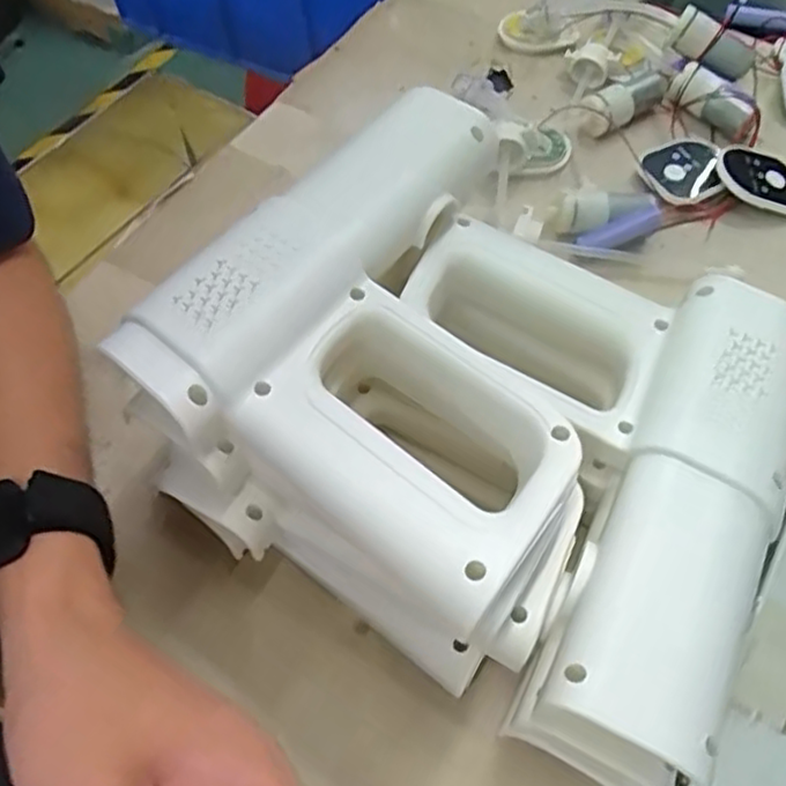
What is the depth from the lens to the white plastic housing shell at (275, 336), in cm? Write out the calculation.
Opposite edges: (203, 251), (494, 609)
Physical size across the view ≈ 19.0 cm
Apparent size = √((494 - 203)² + (609 - 251)²) = 461 px
Focal length ≈ 750 px
Depth = focal length · physical size / apparent size = 750 · 19.0 / 461 = 30.9 cm
